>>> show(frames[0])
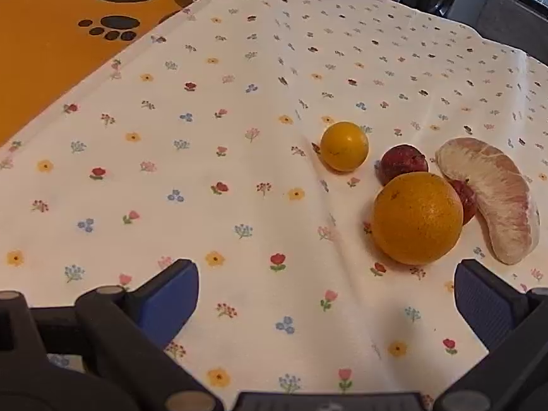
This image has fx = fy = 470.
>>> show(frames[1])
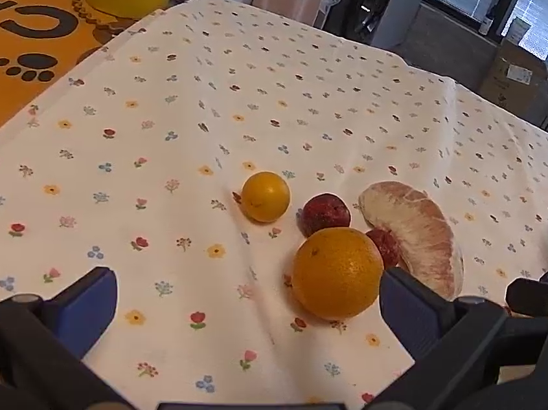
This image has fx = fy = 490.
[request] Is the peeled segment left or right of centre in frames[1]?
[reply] right
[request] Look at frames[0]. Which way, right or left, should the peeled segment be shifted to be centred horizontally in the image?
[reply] left
